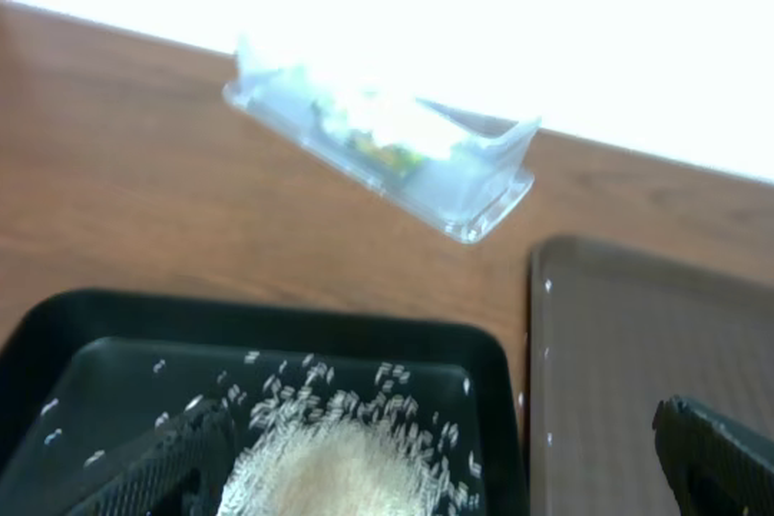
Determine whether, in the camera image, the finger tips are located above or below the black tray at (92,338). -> below
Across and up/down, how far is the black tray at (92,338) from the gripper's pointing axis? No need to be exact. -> left by 21 centimetres and down by 9 centimetres
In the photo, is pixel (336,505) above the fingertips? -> no
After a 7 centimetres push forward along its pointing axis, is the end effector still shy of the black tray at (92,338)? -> yes
